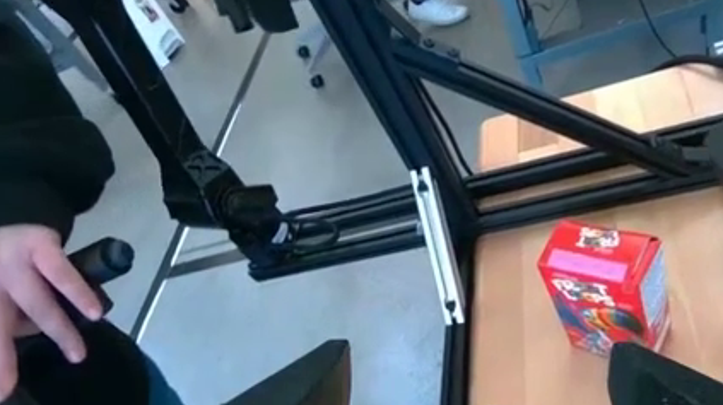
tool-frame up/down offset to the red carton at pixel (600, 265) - 2.7 inches down
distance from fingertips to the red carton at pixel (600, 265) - 10.9 inches
